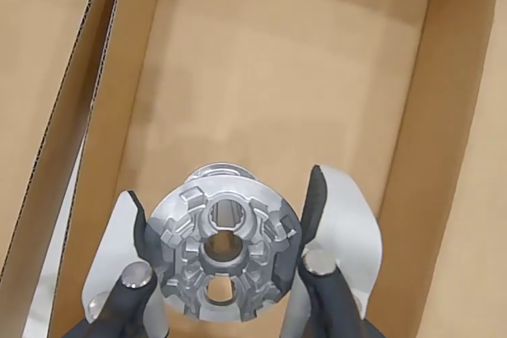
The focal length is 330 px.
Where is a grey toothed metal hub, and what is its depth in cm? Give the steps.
Pixel: (224, 225)
Endpoints: (173, 191), (273, 304)
Size in pixels = sqrt((273 - 173)^2 + (304 - 191)^2) = 151 px
True size: about 5.5 cm
Depth = focal length * true size / size in pixels = 330 * 5.5 / 151 = 12.0 cm
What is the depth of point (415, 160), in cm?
22.7
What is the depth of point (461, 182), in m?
0.190
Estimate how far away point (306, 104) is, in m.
0.246
